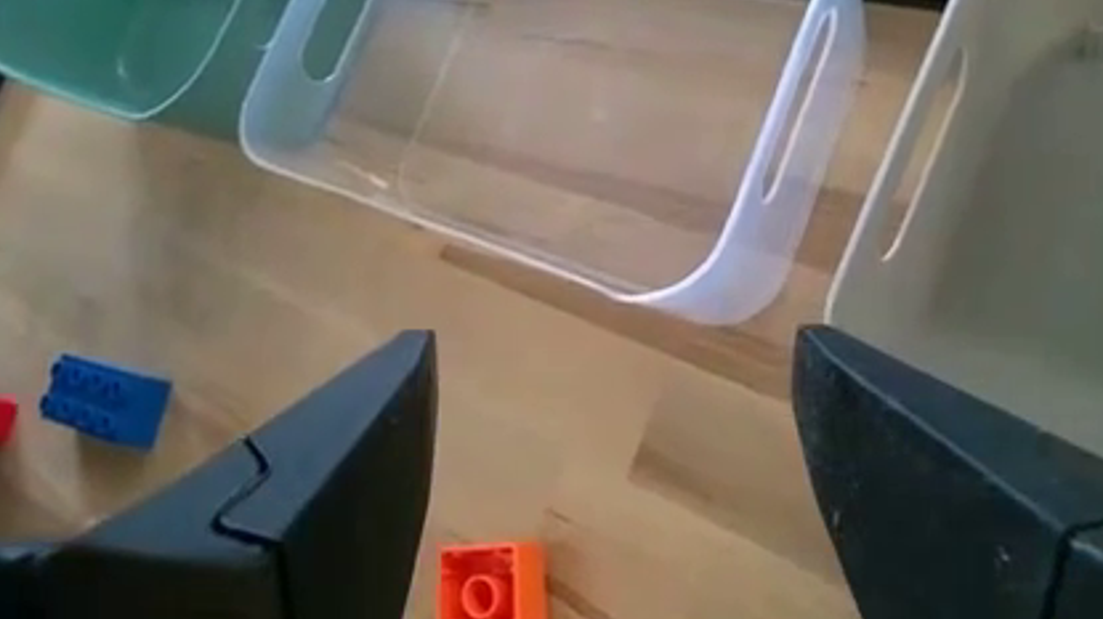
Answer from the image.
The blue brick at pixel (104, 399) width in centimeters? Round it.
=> 3 cm
